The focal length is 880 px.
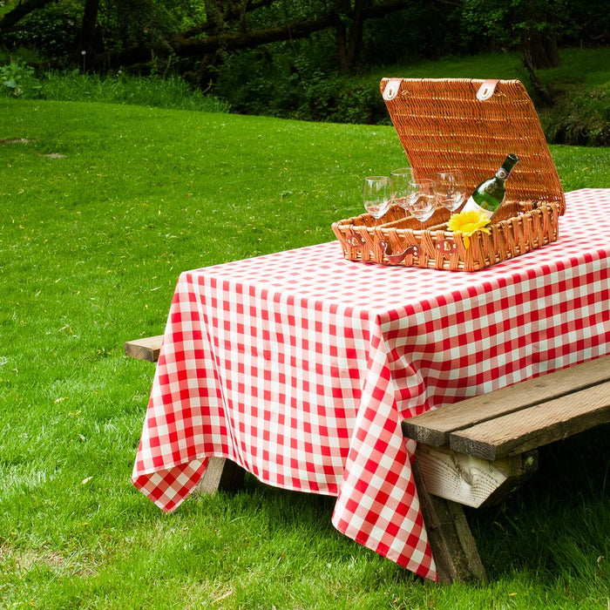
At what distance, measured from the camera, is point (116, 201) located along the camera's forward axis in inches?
418

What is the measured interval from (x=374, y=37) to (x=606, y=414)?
2709 centimetres

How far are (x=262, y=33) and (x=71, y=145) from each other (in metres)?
14.4

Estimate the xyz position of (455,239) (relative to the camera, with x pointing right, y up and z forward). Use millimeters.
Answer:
(527, 230, 3068)

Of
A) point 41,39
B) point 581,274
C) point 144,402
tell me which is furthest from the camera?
point 41,39

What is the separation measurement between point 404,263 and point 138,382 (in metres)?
2.34

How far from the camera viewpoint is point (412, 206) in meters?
3.47

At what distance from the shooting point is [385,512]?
268 centimetres

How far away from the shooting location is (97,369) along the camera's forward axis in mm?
5379

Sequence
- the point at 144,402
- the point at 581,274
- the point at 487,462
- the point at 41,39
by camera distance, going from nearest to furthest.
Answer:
the point at 487,462
the point at 581,274
the point at 144,402
the point at 41,39

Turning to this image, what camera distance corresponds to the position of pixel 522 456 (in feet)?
8.50

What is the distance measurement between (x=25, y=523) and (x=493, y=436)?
201 centimetres

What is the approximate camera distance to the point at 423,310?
2.74 metres

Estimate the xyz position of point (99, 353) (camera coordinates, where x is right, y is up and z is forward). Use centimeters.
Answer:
(-134, -32, 573)

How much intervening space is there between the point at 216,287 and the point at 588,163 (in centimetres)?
939

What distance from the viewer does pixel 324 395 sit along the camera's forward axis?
9.36ft

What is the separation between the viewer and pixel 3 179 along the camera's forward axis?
11.5 metres

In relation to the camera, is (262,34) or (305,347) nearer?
(305,347)

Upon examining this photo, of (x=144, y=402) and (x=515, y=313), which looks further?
(x=144, y=402)

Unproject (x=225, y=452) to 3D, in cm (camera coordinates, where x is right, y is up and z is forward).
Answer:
(-31, -58, 344)

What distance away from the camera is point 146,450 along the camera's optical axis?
3.36 m

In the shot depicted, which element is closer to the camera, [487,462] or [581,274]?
[487,462]

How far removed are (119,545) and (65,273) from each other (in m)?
4.92
